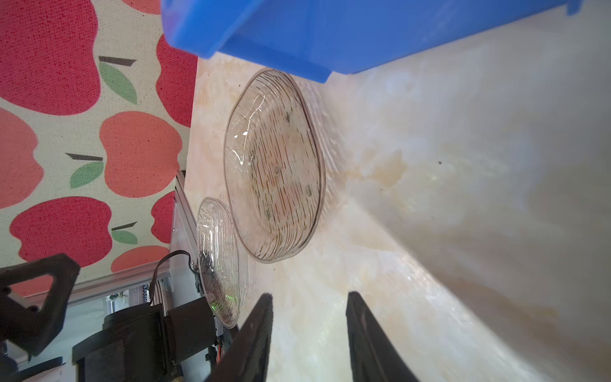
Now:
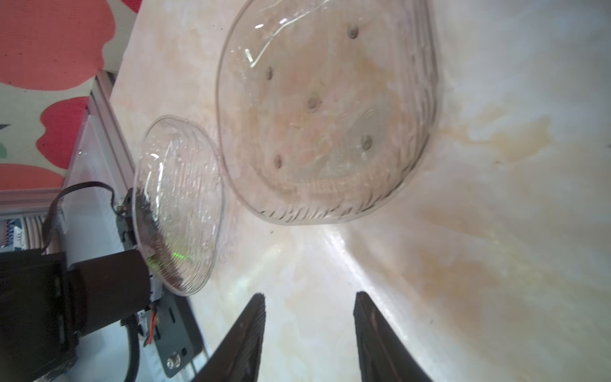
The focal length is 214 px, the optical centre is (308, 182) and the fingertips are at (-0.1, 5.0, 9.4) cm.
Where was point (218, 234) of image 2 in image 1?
[247, 277]
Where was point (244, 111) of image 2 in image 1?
[245, 183]
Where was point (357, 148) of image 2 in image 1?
[305, 196]
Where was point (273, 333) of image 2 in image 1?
[289, 354]
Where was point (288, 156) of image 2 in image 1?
[272, 209]
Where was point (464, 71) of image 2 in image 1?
[347, 128]
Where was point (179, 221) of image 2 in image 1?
[226, 271]
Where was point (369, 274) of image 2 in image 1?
[333, 294]
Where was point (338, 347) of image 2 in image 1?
[327, 360]
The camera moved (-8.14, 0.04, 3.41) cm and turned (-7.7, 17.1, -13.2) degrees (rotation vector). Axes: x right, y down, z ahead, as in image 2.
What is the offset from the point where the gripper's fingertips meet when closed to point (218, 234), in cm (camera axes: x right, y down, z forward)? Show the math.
In image 1: (247, 277)
Lens distortion: small
With the camera's turn undone = (247, 277) rotated by (7.7, -17.1, 13.2) degrees = (154, 231)
Parallax in x = 154 - 218 = -64 px
Pixels from centre = 154 - 308 = -154 px
Depth = (focal length × move right - pixels from centre × move ahead) / parallax = (214 × (-8.14) - (-154) × 3.41) / (-64) = (-1741.96 - (-525.14)) / (-64) = -1216.82 / (-64) = 19.0 cm
Right of the camera ≈ -8.1 cm
Down from the camera ≈ 4.3 cm
From the fingertips = (right, down, depth) - fingertips = (-8.1, 4.3, 19.0) - (-0.1, 5.0, 9.4) = (-8.0, -0.7, 9.6) cm
Is that point where the fingertips would close? no
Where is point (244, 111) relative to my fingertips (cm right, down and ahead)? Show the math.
In image 1: (245, 183)
Lens distortion: small
With the camera's turn undone = (245, 183) rotated by (7.7, -17.1, 13.2) degrees = (171, 127)
Parallax in x = 171 - 244 = -73 px
Pixels from centre = 171 - 308 = -137 px
Depth = (focal length × move right - pixels from centre × move ahead) / parallax = (214 × (-8.14) - (-137) × 3.41) / (-73) = (-1741.96 - (-467.17)) / (-73) = -1274.79 / (-73) = 17.5 cm
Right of the camera ≈ -5.3 cm
Down from the camera ≈ -5.4 cm
From the fingertips = (right, down, depth) - fingertips = (-5.3, -5.4, 17.5) - (-0.1, 5.0, 9.4) = (-5.2, -10.4, 8.1) cm
Is that point where the fingertips would close? no
